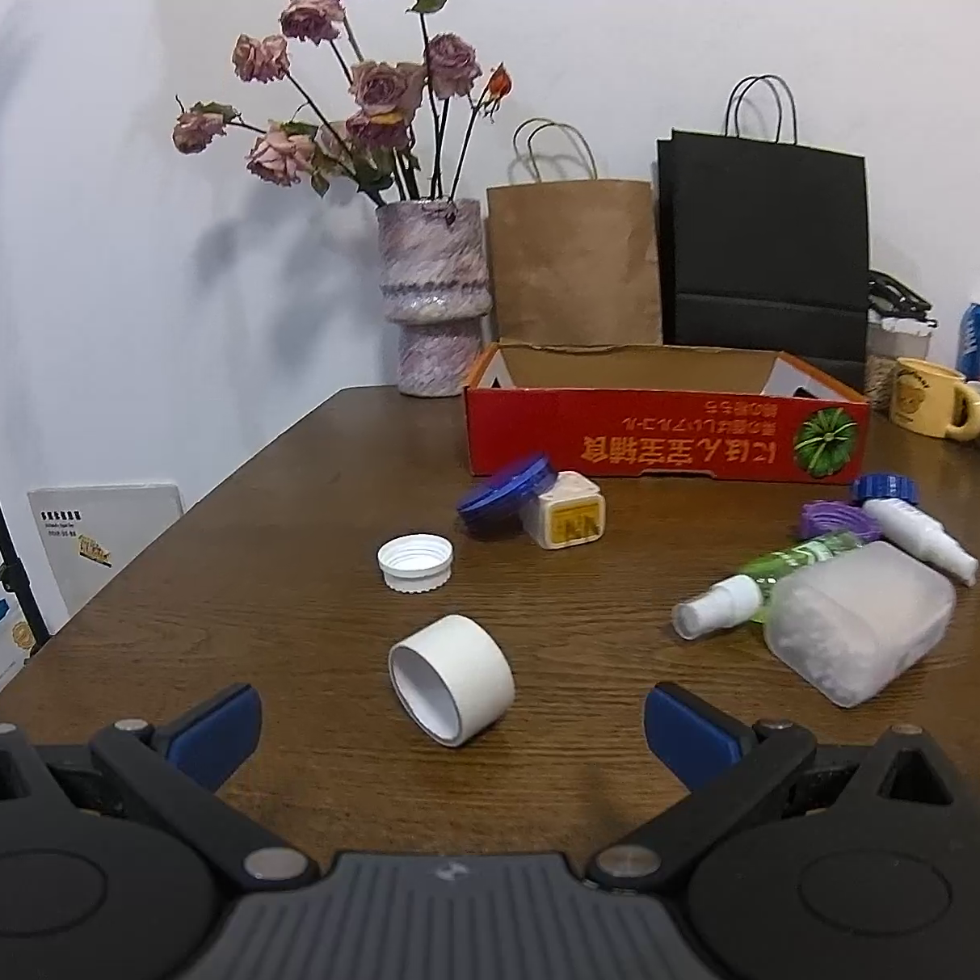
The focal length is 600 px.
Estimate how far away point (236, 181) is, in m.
0.725
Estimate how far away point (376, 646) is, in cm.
28.3
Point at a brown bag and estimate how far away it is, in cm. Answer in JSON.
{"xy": [572, 250], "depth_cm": 65.5}
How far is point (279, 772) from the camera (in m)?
0.213
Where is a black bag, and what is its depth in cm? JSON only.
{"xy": [765, 257], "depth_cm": 57.1}
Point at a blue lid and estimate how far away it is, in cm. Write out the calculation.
Position in the image: (519, 483)
Edge pixels: (463, 521), (550, 465)
Span in the image = sqrt((550 - 463)**2 + (521 - 465)**2) = 103 px
Actual span ~ 6.3 cm
Distance = focal length * actual span / span in the image = 600 * 6.3 / 103 = 36.7 cm
